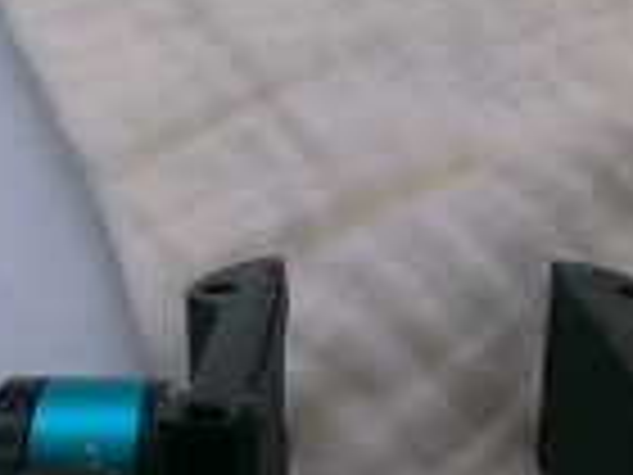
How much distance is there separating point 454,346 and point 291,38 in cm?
5.0

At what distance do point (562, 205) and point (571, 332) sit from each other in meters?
0.021

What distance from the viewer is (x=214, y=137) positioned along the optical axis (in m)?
0.114

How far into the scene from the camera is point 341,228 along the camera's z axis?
0.343 feet

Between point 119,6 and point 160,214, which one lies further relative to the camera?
point 119,6

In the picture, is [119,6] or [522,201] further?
[119,6]

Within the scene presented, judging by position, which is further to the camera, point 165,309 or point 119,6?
point 119,6

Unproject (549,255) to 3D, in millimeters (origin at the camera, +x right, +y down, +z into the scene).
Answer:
(24, 2, 102)

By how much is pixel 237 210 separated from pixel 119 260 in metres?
0.015

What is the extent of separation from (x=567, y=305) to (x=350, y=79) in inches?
1.77

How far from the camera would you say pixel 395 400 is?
9.4cm

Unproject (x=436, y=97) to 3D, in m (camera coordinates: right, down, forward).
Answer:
(0.015, -0.017, 0.120)

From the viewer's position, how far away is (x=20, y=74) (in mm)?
139

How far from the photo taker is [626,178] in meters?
0.107

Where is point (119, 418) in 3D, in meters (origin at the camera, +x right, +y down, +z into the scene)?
(-0.016, 0.014, 0.078)

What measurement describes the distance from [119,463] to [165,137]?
0.048 metres

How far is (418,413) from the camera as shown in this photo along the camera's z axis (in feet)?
0.308

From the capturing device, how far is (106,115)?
12.2 centimetres

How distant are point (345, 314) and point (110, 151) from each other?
38 mm

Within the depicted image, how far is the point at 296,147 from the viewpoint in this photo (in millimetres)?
113

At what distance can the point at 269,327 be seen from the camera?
0.082 metres
